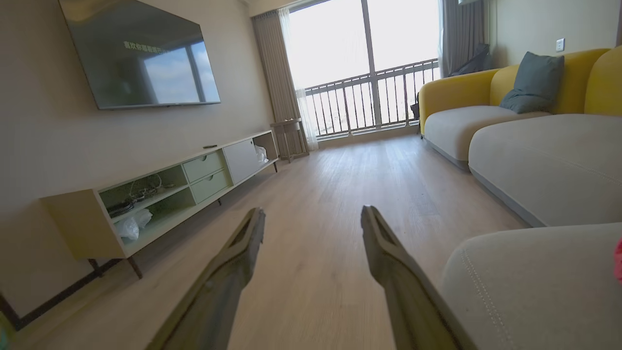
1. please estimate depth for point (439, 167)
It's roughly 174.8cm from the lens.
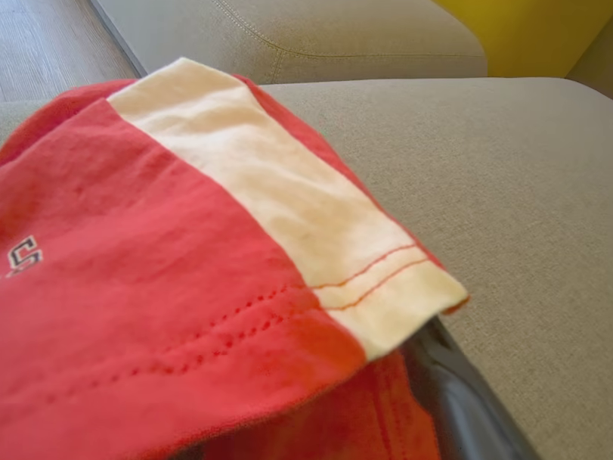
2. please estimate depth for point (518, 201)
It's roughly 30.5cm from the lens.
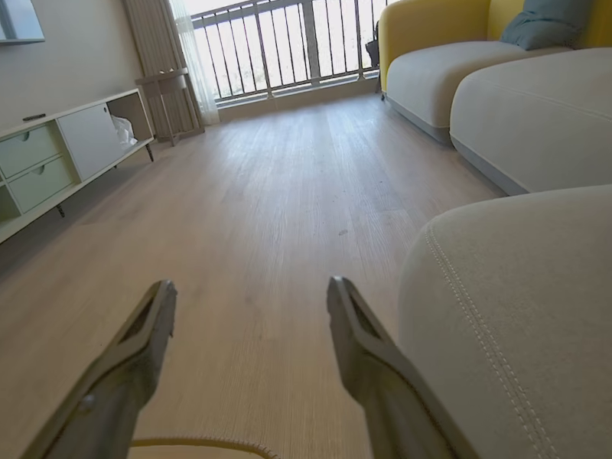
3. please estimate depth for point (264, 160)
It's roughly 202.4cm from the lens.
